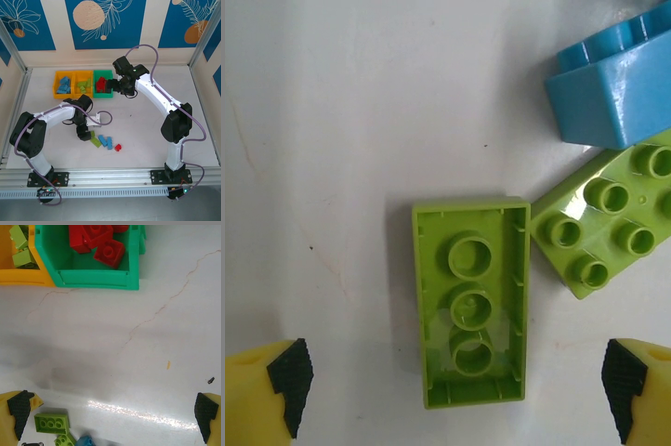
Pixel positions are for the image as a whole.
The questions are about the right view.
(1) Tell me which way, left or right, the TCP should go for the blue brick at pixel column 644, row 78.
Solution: Right.
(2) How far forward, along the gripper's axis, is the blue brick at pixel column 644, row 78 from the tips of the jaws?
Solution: 11 mm.
